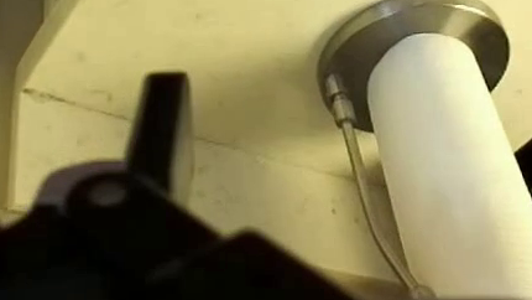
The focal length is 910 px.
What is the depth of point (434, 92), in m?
0.748
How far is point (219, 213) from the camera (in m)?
0.805
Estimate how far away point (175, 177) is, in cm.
13.2
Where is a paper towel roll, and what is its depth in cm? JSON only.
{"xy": [476, 242], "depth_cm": 67.3}
